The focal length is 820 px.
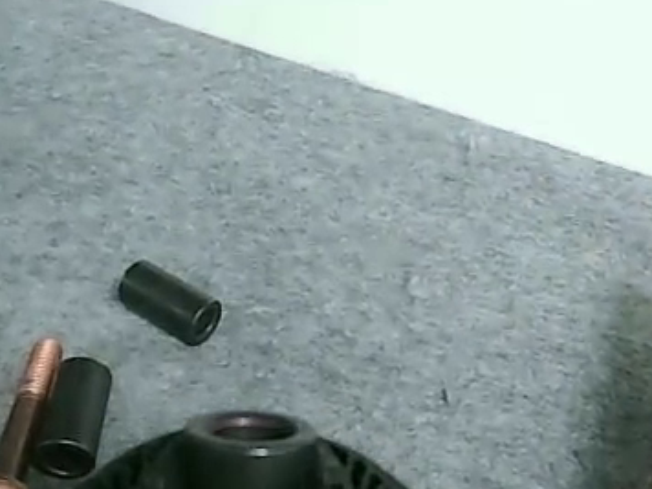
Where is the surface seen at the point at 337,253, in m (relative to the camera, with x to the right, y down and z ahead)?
(0.005, 0.004, 0.344)

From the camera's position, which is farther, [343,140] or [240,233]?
[343,140]

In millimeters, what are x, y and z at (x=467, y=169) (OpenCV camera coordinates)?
(70, -37, 417)

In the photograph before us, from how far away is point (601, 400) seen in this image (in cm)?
29.6

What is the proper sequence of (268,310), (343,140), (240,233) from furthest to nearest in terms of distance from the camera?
1. (343,140)
2. (240,233)
3. (268,310)

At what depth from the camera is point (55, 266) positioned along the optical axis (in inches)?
12.17

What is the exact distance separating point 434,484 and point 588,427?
65 mm

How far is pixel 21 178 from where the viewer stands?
352 millimetres

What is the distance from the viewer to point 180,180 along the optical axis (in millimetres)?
370

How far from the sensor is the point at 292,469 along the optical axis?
0.111m

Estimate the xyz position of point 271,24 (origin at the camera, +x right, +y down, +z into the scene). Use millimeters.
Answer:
(-31, -126, 485)

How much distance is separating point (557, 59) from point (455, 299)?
169 millimetres

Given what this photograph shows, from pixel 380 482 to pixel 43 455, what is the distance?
146 mm

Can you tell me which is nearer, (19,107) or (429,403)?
(429,403)

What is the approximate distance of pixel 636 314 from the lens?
341 mm

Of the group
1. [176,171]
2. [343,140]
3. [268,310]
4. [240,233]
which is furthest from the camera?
[343,140]

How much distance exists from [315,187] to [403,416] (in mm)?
140

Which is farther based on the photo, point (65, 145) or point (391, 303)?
point (65, 145)

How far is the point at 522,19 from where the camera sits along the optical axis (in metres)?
0.432

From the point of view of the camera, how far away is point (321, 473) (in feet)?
0.384

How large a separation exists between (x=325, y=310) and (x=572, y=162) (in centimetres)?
19.1

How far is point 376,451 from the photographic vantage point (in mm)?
259

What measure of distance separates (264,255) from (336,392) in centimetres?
7.8
